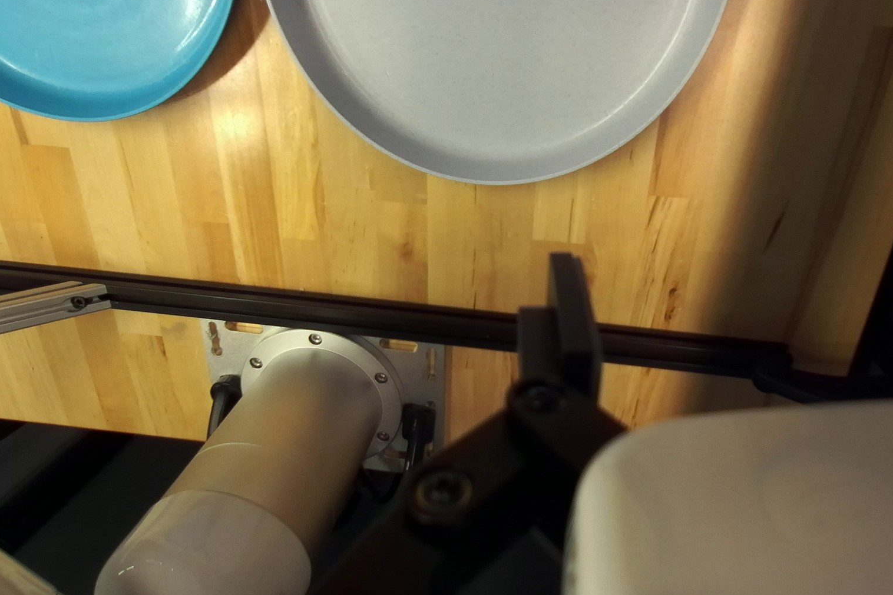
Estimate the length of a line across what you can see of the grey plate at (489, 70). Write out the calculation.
Actual size ≈ 21.4 cm
Edge pixels: (309, 78), (688, 78)
Size in the image = 688 - 309 = 379 px
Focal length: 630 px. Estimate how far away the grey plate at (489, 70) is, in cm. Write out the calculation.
Depth = focal length × actual size / size in the image = 630 × 21.4 / 379 = 35.6 cm
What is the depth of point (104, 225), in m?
0.45
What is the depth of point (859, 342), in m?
0.42
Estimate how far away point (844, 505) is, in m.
0.07
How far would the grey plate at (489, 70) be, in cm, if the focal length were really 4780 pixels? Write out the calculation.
Depth = focal length × actual size / size in the image = 4780 × 21.4 / 379 = 269.9 cm
